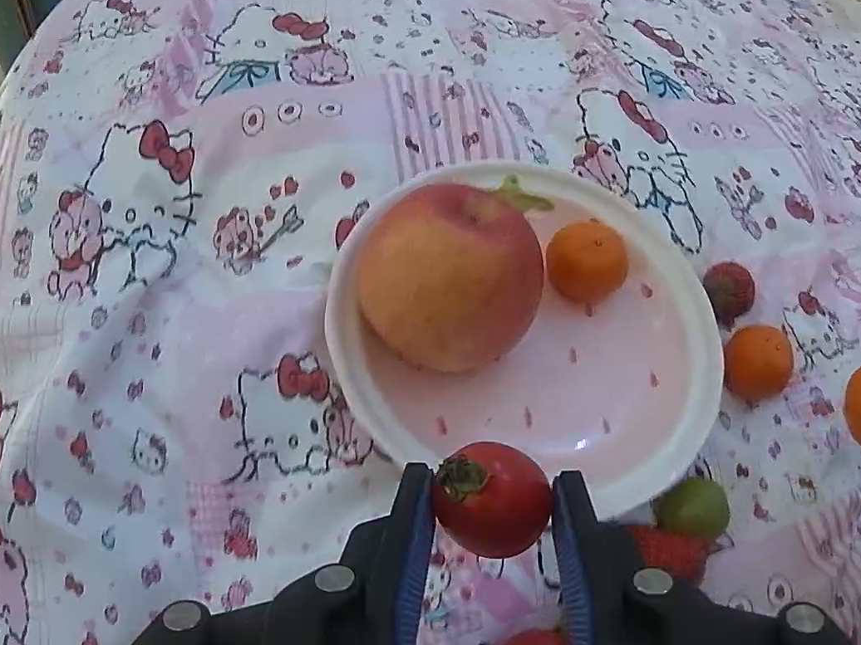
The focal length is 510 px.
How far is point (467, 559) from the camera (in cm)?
19.1
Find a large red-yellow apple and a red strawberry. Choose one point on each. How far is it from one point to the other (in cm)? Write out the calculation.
Large red-yellow apple: at (448, 272), depth ≈ 18.7 cm
Red strawberry: at (679, 554), depth ≈ 19.4 cm
Offset in the image plane ≈ 14.8 cm
Depth offset = 19.4 - 18.7 = 0.7 cm
Straight-line distance = √(offset in the image plane² + depth offset²) = √(14.8² + 0.7²) = 14.8 cm
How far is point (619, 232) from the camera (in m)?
0.289
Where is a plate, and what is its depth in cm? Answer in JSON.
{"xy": [610, 388], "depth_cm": 25.9}
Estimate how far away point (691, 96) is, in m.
0.365
